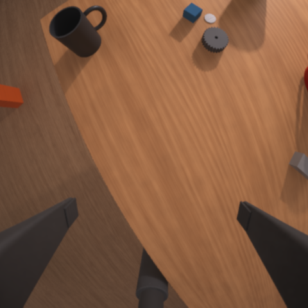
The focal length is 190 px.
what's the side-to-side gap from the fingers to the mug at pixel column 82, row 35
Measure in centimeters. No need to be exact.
Best guess: 13 centimeters to the left.
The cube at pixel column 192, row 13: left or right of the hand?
Should be right.
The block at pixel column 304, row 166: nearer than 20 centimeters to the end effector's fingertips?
no
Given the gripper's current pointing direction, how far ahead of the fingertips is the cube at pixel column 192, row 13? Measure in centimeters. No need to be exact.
Looks like 25 centimeters.
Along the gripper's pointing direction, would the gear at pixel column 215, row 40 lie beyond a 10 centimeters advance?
yes
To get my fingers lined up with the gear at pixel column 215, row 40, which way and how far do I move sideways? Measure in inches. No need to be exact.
Maybe 4 inches to the right.
